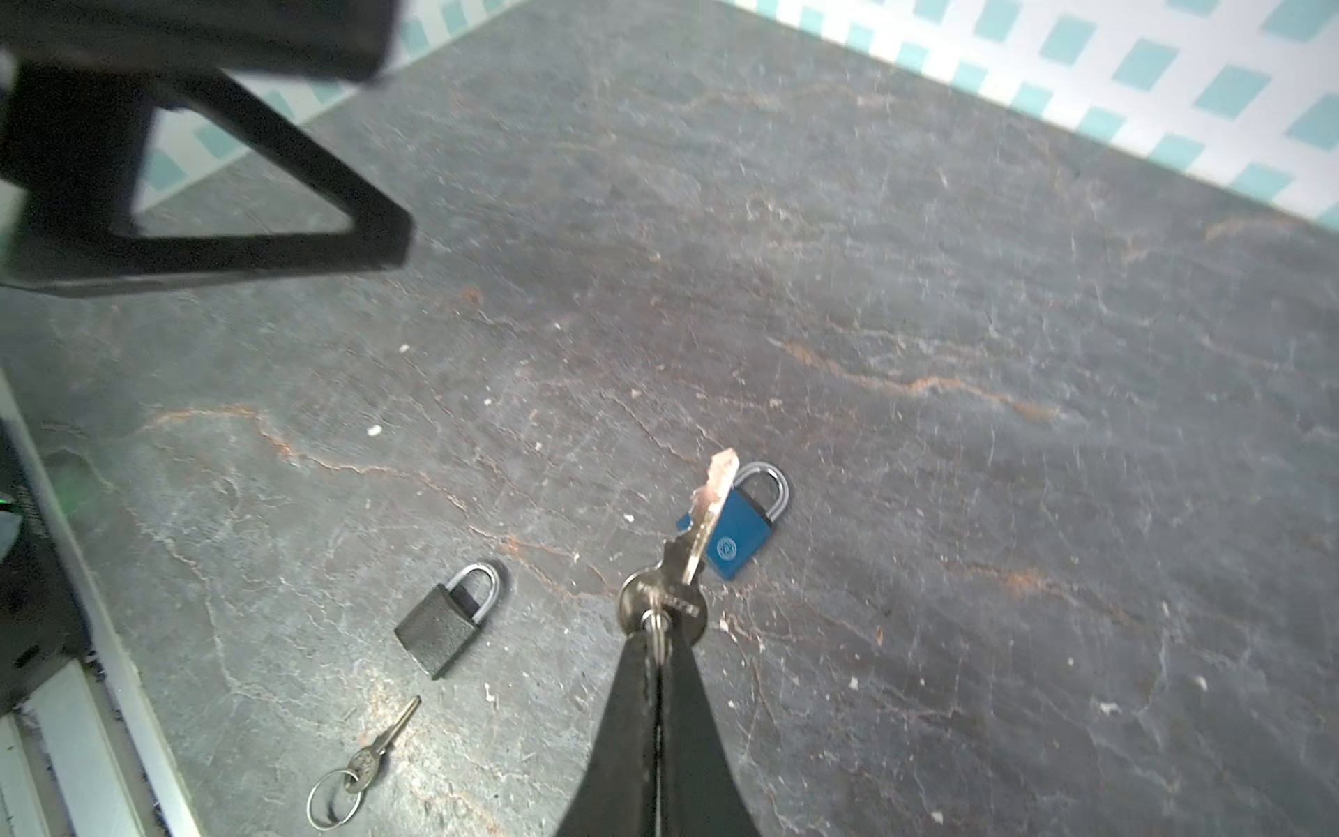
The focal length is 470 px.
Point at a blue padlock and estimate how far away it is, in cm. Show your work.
Location: (746, 524)
Endpoints: (724, 578), (772, 465)
Size in the image = √((772 - 724)² + (578 - 465)²) = 123 px
Actual size ≈ 6.9 cm
Depth = focal length × actual size / size in the image = 470 × 6.9 / 123 = 26.4 cm
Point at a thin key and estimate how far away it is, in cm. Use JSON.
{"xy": [365, 762], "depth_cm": 21.5}
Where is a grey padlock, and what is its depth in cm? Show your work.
Location: (439, 629)
Endpoints: (429, 591), (475, 634)
Size in the image = √((475 - 429)² + (634 - 591)²) = 63 px
Actual size ≈ 3.2 cm
Depth = focal length × actual size / size in the image = 470 × 3.2 / 63 = 23.9 cm
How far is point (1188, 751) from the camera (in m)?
0.21
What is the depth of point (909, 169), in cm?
39.1
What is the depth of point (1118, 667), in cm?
22.2
